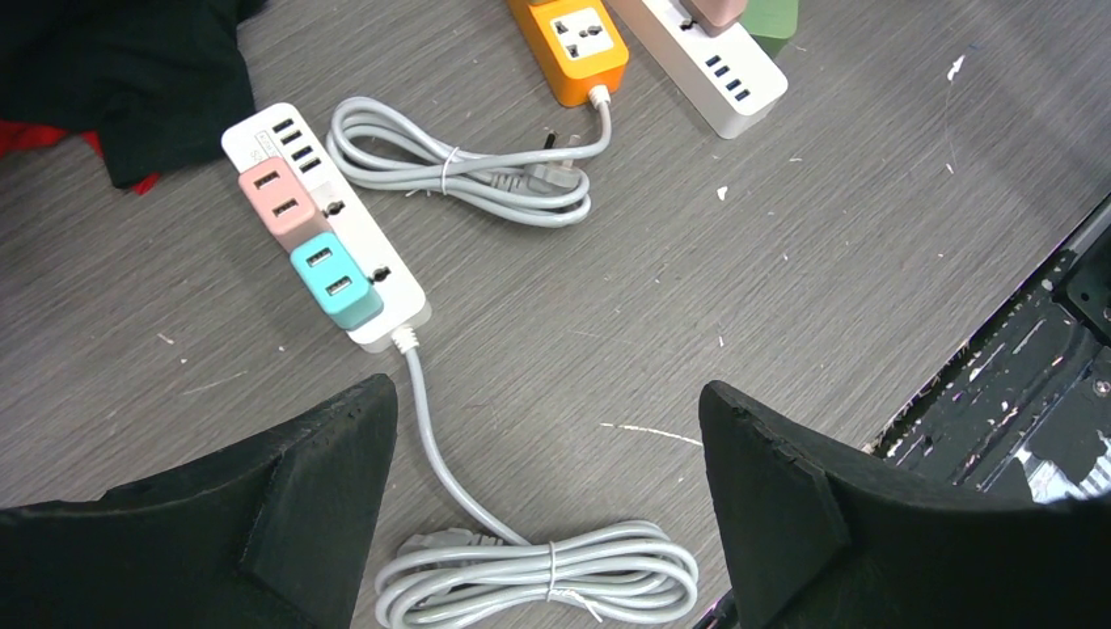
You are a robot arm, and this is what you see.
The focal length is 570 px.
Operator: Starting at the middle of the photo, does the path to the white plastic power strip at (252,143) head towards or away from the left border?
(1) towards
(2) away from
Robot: 1
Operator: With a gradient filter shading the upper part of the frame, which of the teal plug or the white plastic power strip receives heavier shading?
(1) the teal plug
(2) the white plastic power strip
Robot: 2
